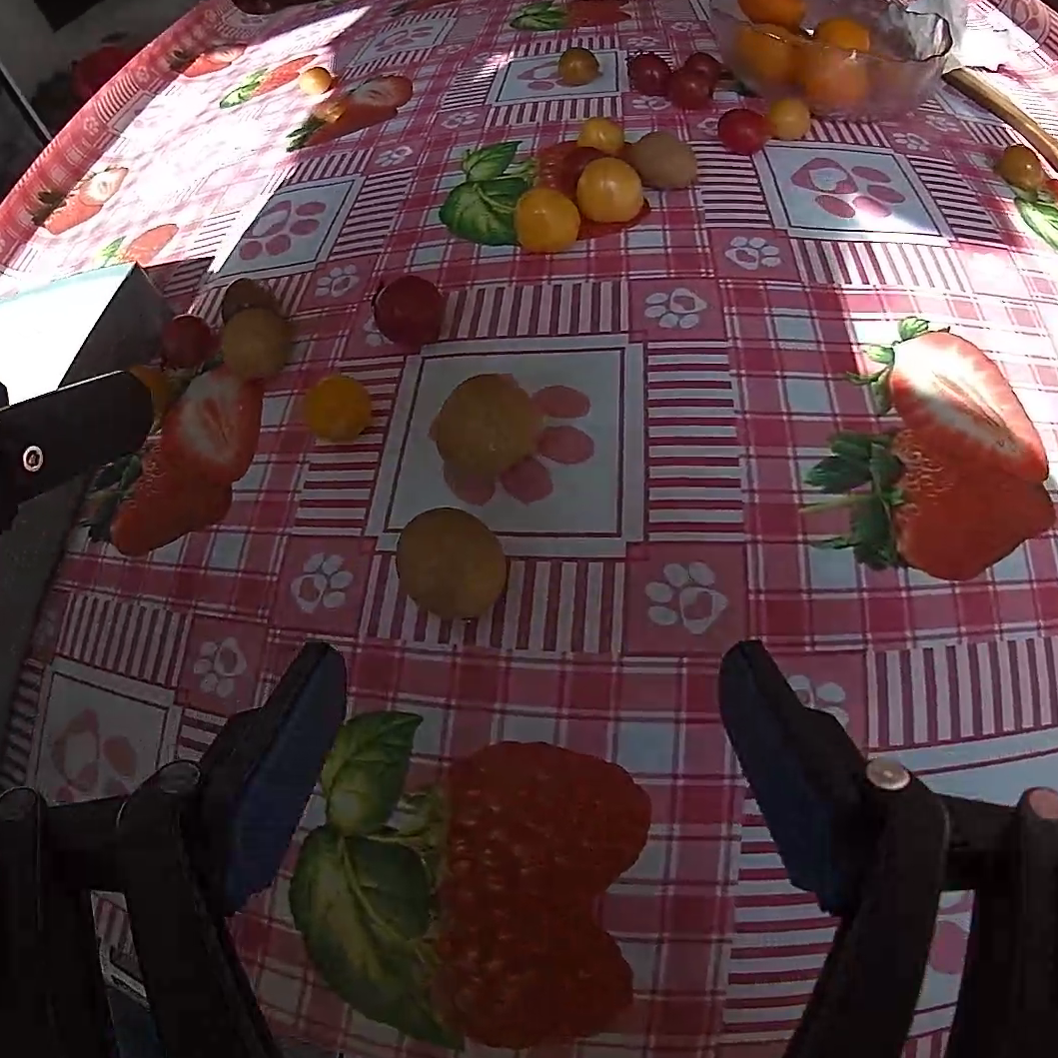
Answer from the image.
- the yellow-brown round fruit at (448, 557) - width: 27 mm
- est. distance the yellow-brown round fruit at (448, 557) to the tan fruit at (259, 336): 115 mm
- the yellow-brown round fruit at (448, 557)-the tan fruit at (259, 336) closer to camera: the yellow-brown round fruit
